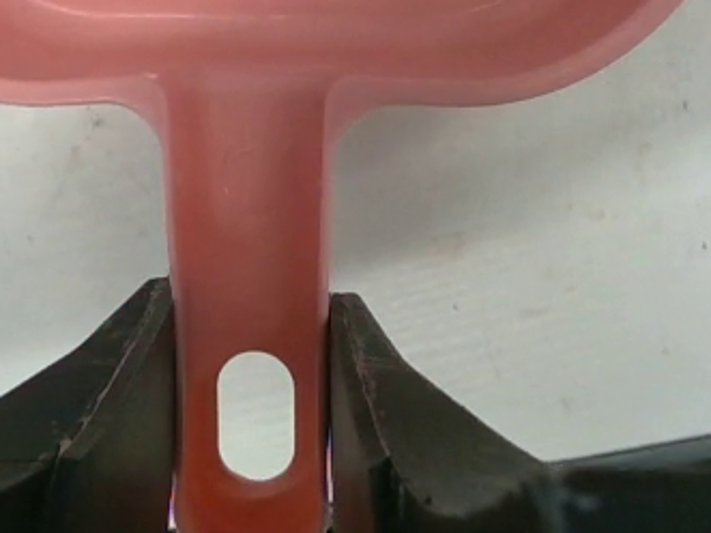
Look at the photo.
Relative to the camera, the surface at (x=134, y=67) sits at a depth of 131 millimetres.
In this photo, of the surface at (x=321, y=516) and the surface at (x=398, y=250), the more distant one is the surface at (x=398, y=250).
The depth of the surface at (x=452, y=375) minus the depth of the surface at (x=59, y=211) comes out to 27 millimetres.
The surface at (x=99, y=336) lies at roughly 114 millimetres from the camera.
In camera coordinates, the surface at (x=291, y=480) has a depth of 143 millimetres.
